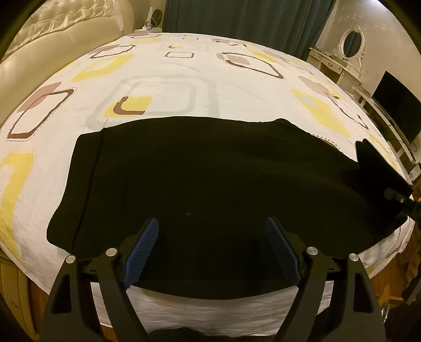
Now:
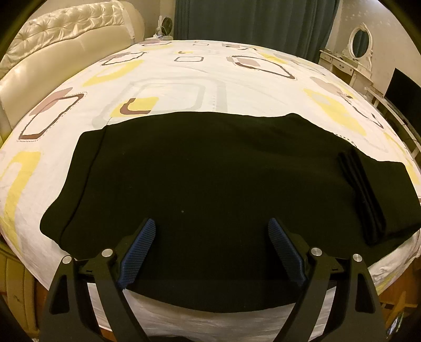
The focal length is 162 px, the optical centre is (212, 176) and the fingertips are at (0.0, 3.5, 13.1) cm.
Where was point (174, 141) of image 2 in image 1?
[173, 147]
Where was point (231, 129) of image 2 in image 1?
[226, 136]
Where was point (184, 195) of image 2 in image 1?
[185, 200]
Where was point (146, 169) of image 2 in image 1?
[149, 175]
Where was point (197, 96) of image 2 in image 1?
[189, 97]
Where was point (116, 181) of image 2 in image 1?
[121, 187]
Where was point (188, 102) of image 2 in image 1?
[181, 104]
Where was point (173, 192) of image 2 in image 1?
[176, 197]
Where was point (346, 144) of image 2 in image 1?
[330, 147]
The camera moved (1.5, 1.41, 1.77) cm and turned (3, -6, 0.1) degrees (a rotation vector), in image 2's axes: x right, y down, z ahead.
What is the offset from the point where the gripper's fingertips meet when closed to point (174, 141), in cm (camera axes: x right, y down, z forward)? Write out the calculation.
Same point in image 1: (173, 147)
Lens distortion: small
Corrected for the turn = (173, 147) rotated by (-3, 6, -0.1) degrees = (191, 156)
Disparity in x = 191 - 174 = 17 px
Pixels from centre = 191 - 212 = -21 px
Depth = (focal length * move right - pixels from centre * move ahead) / disparity = (162 * 1.5 - (-21) * 1.77) / 17 = (243 - (-37.17)) / 17 = 280.17 / 17 = 16.5 cm
Right of the camera = (x - centre x) * depth / focal length = (174 - 212) * 16.5 / 162 = -3.9 cm
Down from the camera = (y - centre y) * depth / focal length = (141 - 176) * 16.5 / 162 = -3.6 cm
Offset = (right, down, depth) - fingertips = (-3.9, -3.6, 16.5) - (0.0, 3.5, 13.1) = (-3.9, -7.1, 3.4) cm
Between the fingers? no
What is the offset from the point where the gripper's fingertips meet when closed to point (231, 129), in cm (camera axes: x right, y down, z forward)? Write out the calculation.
Same point in image 1: (226, 136)
Lens distortion: too large to triangulate
Estimated depth ≈ 18.7 cm
Right of the camera ≈ 2.3 cm
Down from the camera ≈ -5.6 cm
Offset = (right, down, depth) - fingertips = (2.3, -5.6, 18.7) - (0.0, 3.5, 13.1) = (2.3, -9.1, 5.6) cm
Between the fingers? no
